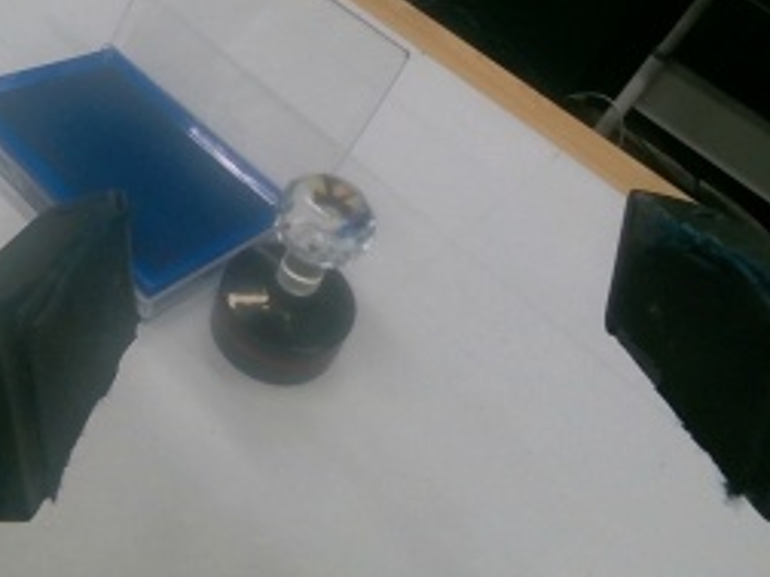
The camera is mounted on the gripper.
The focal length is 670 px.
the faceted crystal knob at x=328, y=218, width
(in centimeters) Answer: 3.0
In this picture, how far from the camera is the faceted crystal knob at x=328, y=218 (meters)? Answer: 0.213
